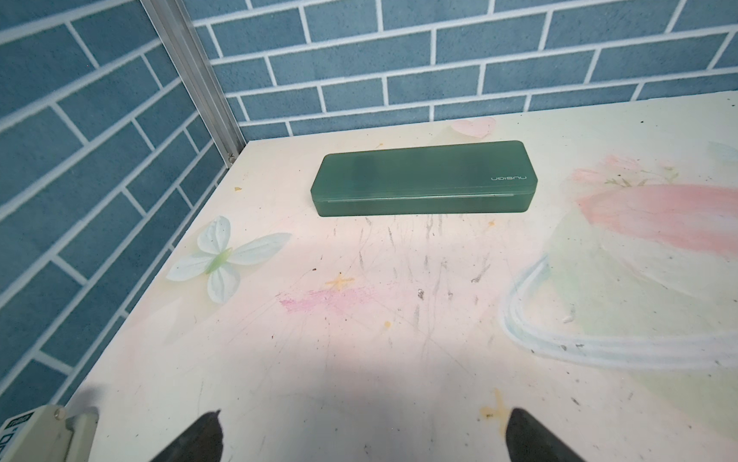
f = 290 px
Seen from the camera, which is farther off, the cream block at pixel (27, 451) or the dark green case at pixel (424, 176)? It would be the dark green case.
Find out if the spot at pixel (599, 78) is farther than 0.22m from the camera yes
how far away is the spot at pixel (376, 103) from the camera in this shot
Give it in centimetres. Depth: 41.8cm.
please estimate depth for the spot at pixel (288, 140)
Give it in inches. About 16.9in.
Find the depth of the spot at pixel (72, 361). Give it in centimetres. About 24.7cm.
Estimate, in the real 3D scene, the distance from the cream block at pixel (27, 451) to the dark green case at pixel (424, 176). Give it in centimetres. About 30.9cm.
